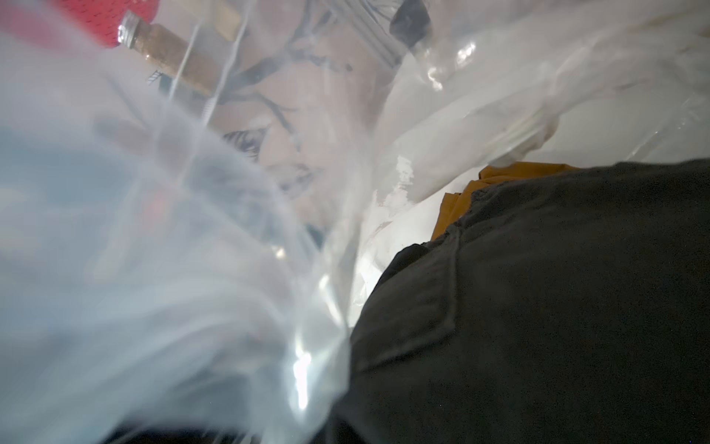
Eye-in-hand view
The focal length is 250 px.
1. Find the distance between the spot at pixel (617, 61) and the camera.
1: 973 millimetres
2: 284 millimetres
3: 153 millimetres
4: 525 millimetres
2
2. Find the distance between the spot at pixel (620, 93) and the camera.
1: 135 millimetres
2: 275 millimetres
2
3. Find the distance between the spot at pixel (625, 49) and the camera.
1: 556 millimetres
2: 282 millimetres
2
